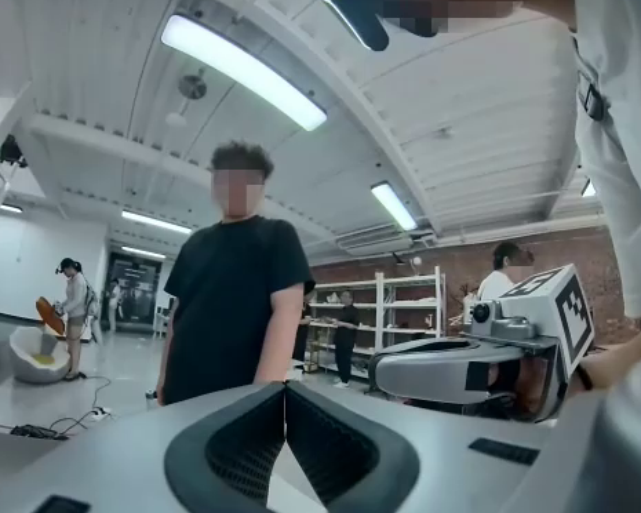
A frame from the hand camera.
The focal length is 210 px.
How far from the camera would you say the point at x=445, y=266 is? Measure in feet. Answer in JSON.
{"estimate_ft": 12}
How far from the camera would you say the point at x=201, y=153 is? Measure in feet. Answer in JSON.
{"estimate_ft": 7}
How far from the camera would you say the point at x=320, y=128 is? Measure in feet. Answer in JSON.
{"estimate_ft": 6}
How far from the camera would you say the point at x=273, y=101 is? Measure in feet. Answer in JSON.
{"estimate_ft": 4}
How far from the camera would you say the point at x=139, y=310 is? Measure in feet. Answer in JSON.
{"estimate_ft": 12}
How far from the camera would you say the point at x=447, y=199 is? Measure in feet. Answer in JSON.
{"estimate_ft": 9}
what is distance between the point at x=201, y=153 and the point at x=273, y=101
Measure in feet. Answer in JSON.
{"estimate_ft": 4}
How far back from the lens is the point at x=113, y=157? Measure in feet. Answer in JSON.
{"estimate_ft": 6}
